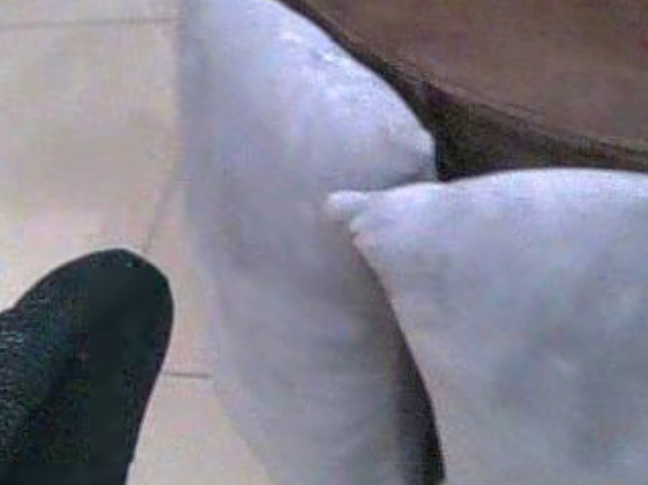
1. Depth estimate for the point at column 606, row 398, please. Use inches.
Somewhere near 13.5 in.
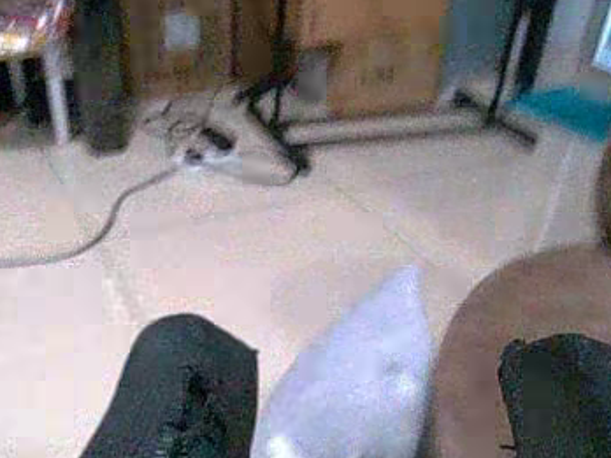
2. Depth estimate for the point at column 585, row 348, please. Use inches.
Somewhere near 3.4 in.
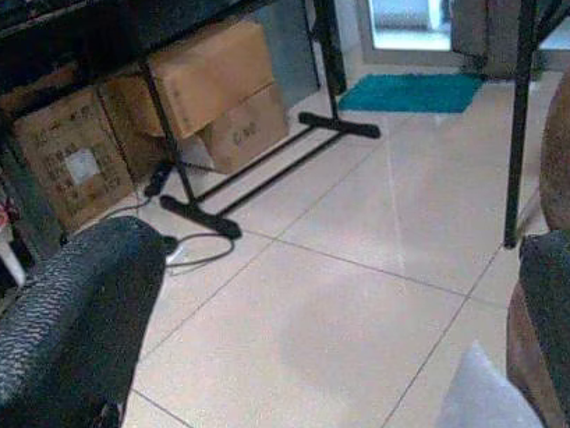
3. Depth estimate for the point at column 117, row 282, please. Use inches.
Somewhere near 2.9 in.
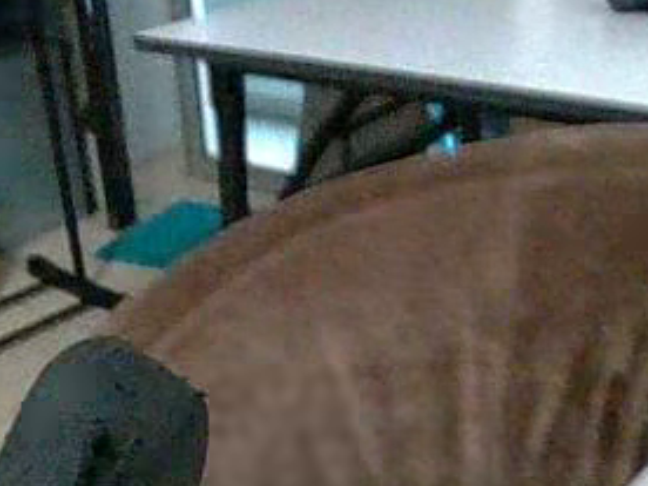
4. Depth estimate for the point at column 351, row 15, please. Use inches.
Somewhere near 39.2 in.
